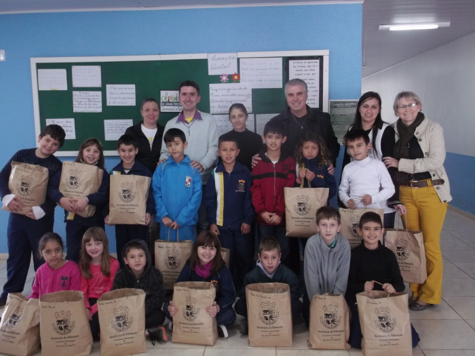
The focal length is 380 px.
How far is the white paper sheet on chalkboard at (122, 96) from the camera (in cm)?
362.5
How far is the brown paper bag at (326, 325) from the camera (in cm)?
215.4
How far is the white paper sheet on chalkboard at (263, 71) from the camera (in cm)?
352.3
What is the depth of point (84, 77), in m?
3.613
